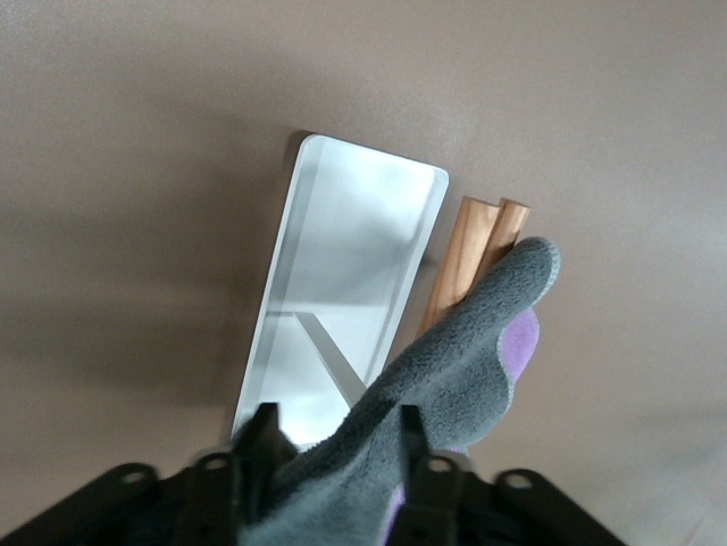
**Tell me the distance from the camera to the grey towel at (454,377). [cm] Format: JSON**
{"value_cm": 18.8}

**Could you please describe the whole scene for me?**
A black gripper at the bottom of the view is holding a fuzzy cloth that is grey on one side and purple on the other. Beyond it, a white rectangular tray-like object with a divider and some light brown wooden pieces rest on a plain beige-brown surface. A soft shadow falls across the left side.

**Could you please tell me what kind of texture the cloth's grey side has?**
It has a soft, fuzzy texture.

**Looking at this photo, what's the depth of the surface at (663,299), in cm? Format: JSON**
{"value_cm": 50.7}

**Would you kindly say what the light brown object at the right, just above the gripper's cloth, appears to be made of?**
It appears to be wood.

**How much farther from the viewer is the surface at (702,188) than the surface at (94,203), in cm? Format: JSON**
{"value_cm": 22.4}

